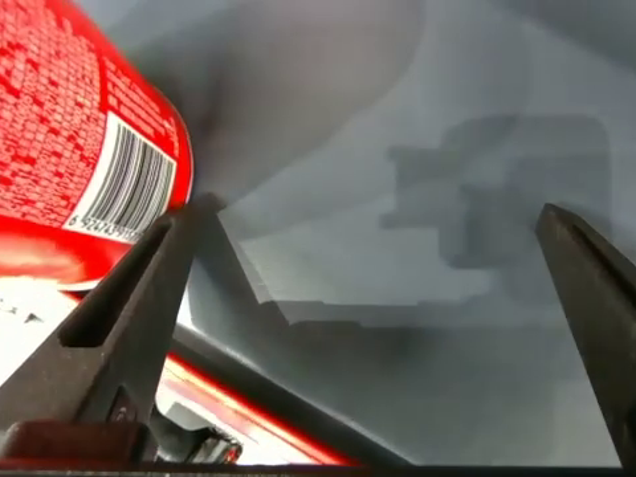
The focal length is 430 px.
The straight-line distance between the spot at pixel 45,227 and the red can seen at 28,133 is 0.022m.
Comparing the spot at pixel 396,69 and the red can seen at 28,133, the more distant object is the spot at pixel 396,69.
The spot at pixel 565,135 lies at roughly 0.124m from the camera.
The distance from the camera to the spot at pixel 521,349 is 0.122m.
